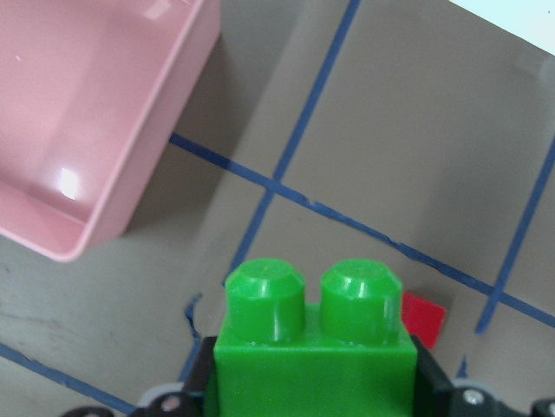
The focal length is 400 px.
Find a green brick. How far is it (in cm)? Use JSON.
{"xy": [338, 356], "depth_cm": 13.1}
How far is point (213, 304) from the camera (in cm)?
37.2
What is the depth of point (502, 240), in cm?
38.8
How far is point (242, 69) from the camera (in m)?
0.378
